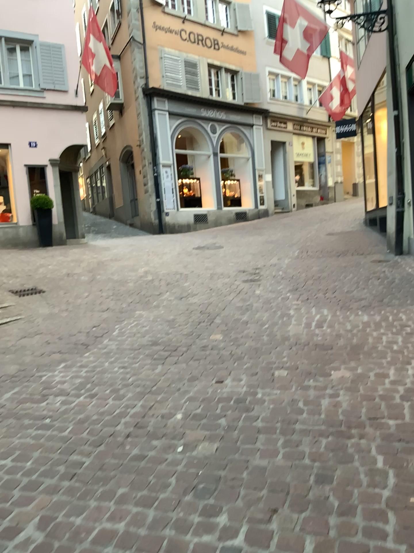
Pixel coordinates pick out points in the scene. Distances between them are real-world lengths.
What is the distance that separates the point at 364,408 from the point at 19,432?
2.04 meters

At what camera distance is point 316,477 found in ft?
6.71

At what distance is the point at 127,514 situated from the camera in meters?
1.95

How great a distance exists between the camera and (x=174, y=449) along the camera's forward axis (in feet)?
7.91

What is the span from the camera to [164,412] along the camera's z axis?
2.83 metres

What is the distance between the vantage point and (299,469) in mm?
2119

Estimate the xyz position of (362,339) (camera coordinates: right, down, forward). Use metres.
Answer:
(1.30, 0.57, 3.82)

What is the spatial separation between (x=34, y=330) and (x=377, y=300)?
3689mm

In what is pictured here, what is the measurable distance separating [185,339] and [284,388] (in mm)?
1467

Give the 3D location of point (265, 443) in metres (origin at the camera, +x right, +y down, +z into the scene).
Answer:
(0.31, 0.89, 2.38)

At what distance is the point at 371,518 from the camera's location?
1778mm

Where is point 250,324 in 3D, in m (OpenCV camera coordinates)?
(0.44, 0.53, 4.57)

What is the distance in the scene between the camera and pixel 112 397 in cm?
312

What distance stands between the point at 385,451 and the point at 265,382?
1042 millimetres

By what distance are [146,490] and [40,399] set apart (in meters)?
1.39

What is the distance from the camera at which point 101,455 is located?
242cm

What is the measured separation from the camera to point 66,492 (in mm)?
2143
